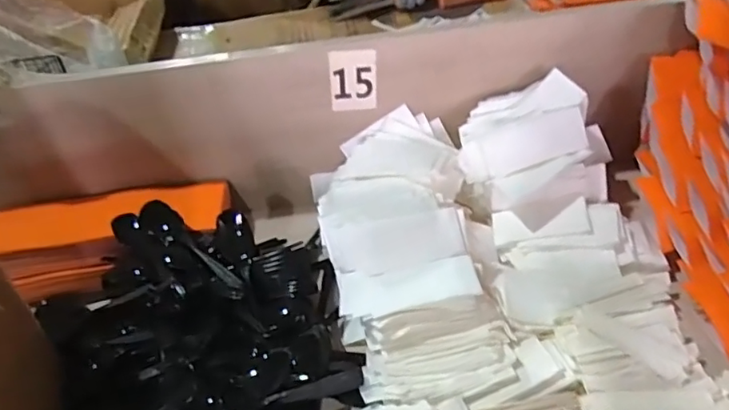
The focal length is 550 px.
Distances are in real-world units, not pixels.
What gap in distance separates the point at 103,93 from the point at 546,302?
0.495m

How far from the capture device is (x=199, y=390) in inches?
18.46

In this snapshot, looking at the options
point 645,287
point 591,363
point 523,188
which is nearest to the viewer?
point 591,363

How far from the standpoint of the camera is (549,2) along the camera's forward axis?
3.093 ft

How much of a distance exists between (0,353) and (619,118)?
0.638m

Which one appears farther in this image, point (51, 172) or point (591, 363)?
point (51, 172)

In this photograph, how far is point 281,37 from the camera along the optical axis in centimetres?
104.9

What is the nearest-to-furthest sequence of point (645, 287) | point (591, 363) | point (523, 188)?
point (591, 363) → point (645, 287) → point (523, 188)

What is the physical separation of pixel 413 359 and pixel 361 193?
17.3cm

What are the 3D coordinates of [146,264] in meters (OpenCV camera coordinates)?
(-0.217, 0.059, 0.550)

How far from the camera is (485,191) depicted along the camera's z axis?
24.30 inches

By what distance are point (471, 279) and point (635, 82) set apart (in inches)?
12.44

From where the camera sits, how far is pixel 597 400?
44.7cm

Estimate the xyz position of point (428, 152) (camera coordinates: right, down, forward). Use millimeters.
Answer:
(72, -59, 618)

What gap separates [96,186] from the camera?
2.146 ft

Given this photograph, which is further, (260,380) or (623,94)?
(623,94)

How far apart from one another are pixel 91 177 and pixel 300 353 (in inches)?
13.30

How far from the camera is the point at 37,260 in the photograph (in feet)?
1.879

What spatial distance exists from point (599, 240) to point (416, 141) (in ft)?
0.715

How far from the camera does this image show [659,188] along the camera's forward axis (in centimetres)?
55.1

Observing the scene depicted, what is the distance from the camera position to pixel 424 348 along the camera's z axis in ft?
1.614

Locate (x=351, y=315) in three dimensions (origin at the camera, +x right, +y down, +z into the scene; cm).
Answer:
(-1.2, 9.9, 49.6)
